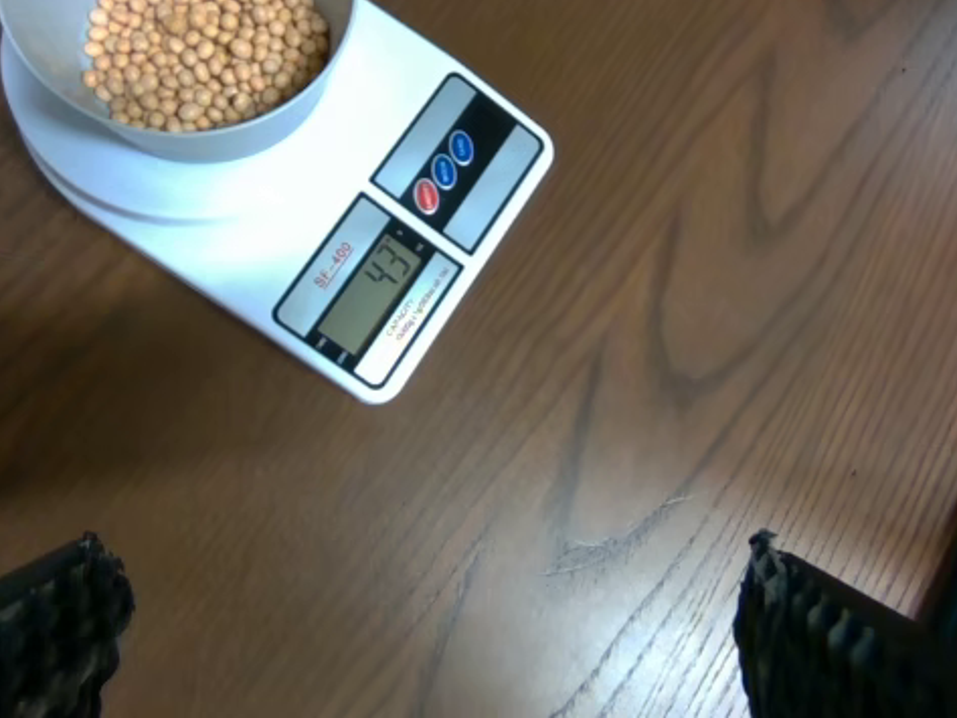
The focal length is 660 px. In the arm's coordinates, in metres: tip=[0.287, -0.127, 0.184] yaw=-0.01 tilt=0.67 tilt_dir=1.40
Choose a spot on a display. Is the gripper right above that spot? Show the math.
Display: at (389, 265)
Spot straight below the gripper: (379, 525)
Error right in the image ≈ 0.001 m
Error up in the image ≈ 0.109 m
Image right, in the arm's axes = (cos(yaw), sin(yaw)) = (cos(-0.01), sin(-0.01)) = (1.000, -0.010)
Image up, in the arm's axes = (-sin(yaw), cos(yaw)) = (0.010, 1.000)
Move = error right · image right + error up · image up = 0.001 · (1.000, -0.010) + 0.109 · (0.010, 1.000) = (0.002, 0.109) m
New position = tip + move = (0.287, -0.127) + (0.002, 0.109) = (0.289, -0.018) m
Length of the move = √(0.002² + 0.109²) = 0.109 m
Lined up (within 0.02 m)? 0.109 ≥ 0.02, so no
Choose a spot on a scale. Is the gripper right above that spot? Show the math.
Scale: at (332, 233)
Spot straight below the gripper: (379, 525)
Error right in the image ≈ -0.023 m
Error up in the image ≈ 0.120 m
Image right, in the arm's axes = (cos(yaw), sin(yaw)) = (cos(-0.01), sin(-0.01)) = (1.000, -0.010)
Image up, in the arm's axes = (-sin(yaw), cos(yaw)) = (0.010, 1.000)
Move = error right · image right + error up · image up = -0.023 · (1.000, -0.010) + 0.120 · (0.010, 1.000) = (-0.022, 0.120) m
New position = tip + move = (0.287, -0.127) + (-0.022, 0.120) = (0.265, -0.007) m
Length of the move = √((-0.022)² + 0.120²) = 0.122 m
Lined up (within 0.02 m)? 0.122 ≥ 0.02, so no
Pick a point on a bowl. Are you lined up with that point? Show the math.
Bowl: at (31, 27)
Spot straight below the gripper: (379, 525)
Error right in the image ≈ -0.125 m
Error up in the image ≈ 0.165 m
Image right, in the arm's axes = (cos(yaw), sin(yaw)) = (cos(-0.01), sin(-0.01)) = (1.000, -0.010)
Image up, in the arm's axes = (-sin(yaw), cos(yaw)) = (0.010, 1.000)
Move = error right · image right + error up · image up = -0.125 · (1.000, -0.010) + 0.165 · (0.010, 1.000) = (-0.123, 0.166) m
New position = tip + move = (0.287, -0.127) + (-0.123, 0.166) = (0.164, 0.039) m
Length of the move = √((-0.123)² + 0.166²) = 0.207 m
Lined up (within 0.02 m)? 0.207 ≥ 0.02, so no
